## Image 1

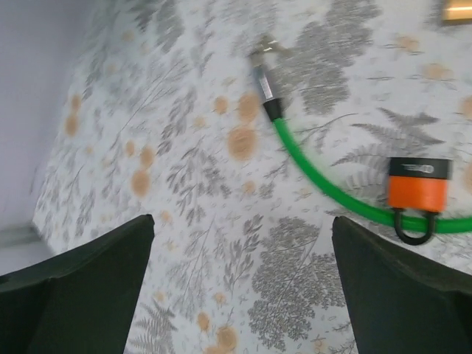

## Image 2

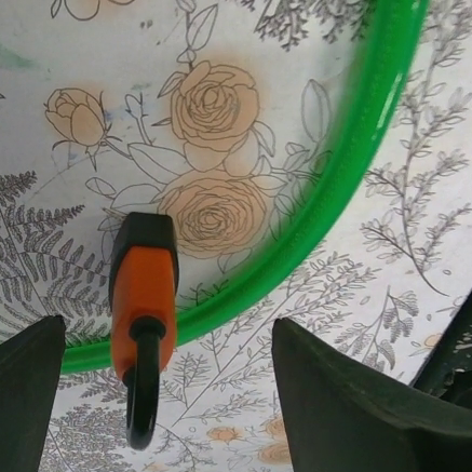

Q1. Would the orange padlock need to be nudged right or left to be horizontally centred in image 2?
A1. right

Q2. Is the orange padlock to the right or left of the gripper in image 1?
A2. right

